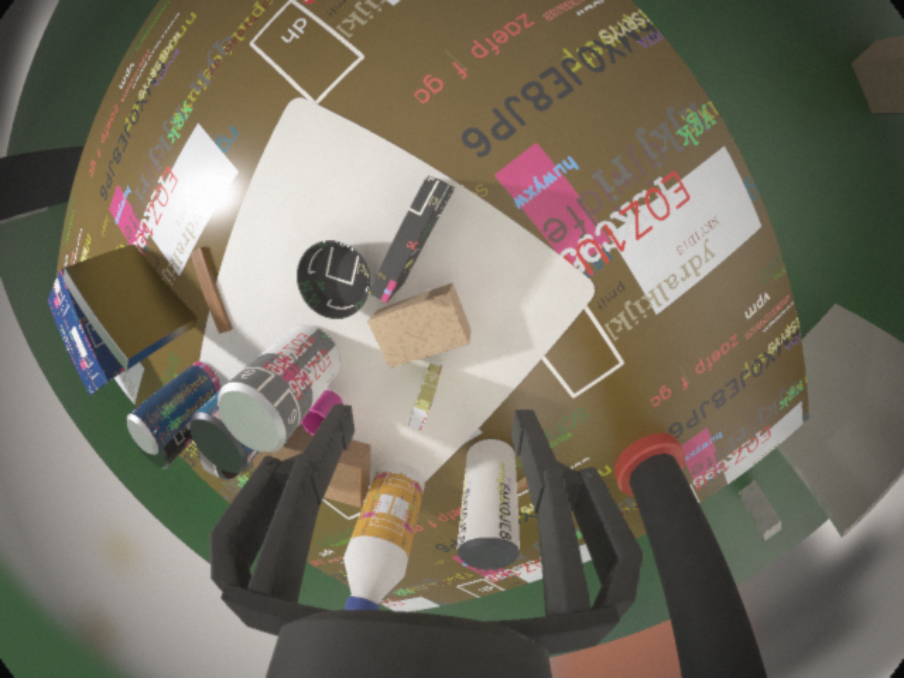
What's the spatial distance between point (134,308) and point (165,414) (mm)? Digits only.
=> 124
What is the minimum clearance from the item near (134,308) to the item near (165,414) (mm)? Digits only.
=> 44
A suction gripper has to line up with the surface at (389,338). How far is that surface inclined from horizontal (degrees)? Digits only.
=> 0
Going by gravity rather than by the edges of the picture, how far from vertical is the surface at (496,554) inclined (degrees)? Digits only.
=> 90
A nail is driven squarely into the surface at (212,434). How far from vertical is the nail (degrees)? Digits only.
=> 0
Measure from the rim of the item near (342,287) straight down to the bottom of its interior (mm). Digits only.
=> 20
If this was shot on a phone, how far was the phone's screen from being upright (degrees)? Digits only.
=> 66
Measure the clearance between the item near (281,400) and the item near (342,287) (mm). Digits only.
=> 27
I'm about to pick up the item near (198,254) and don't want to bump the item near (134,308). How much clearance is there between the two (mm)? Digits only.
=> 35
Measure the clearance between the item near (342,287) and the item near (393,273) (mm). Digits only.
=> 8
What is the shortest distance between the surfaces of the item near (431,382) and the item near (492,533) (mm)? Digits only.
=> 78
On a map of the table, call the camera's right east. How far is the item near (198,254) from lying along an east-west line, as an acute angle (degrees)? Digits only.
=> 77
